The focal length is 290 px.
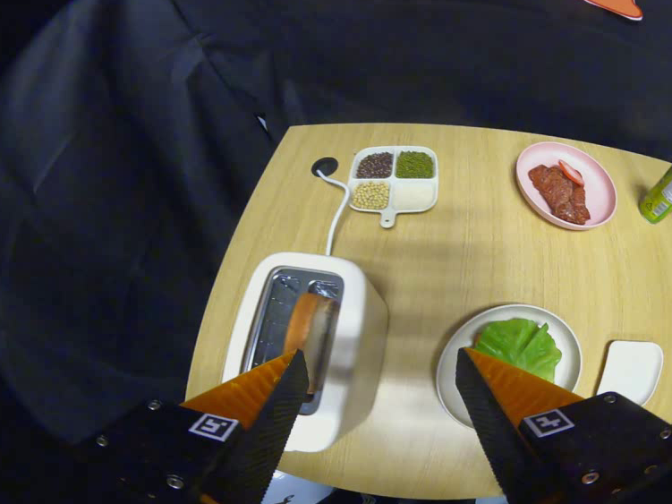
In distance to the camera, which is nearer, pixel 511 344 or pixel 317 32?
pixel 511 344

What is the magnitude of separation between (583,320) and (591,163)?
36.4cm

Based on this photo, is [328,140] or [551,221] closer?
[551,221]

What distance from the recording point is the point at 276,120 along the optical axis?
846mm

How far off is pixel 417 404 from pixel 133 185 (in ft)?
2.846

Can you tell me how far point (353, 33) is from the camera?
482 millimetres

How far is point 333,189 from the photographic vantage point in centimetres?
55.0

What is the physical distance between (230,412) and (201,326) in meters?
0.447

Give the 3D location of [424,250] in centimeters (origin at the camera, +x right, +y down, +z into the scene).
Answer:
(13.5, -0.2, 43.4)

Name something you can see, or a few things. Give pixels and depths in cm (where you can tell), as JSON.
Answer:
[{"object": "worktop", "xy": [464, 262], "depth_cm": 40.4}, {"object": "toaster", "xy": [316, 343], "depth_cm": 20.6}, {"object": "leafy greens", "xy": [520, 347], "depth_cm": 29.9}, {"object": "round plate", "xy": [452, 352]}]

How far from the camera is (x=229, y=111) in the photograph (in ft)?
2.456

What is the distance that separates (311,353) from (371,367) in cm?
13.7

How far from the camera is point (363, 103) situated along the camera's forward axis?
0.692 meters

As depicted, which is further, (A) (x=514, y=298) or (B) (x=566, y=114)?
(B) (x=566, y=114)

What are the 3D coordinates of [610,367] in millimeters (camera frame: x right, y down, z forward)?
(375, 202, 244)

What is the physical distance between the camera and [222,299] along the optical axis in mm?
494

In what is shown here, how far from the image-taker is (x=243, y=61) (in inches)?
25.03

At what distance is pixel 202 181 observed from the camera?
0.827 metres
